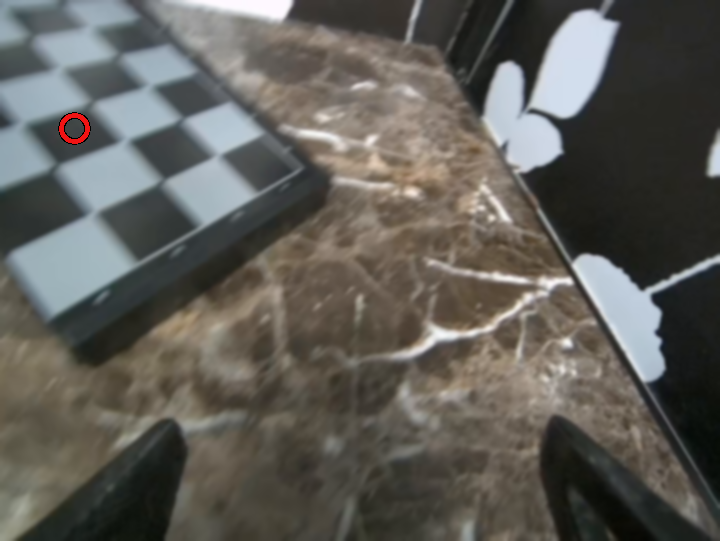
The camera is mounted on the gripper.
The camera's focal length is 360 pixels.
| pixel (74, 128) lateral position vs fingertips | 14cm left |
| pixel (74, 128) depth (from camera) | 17cm |
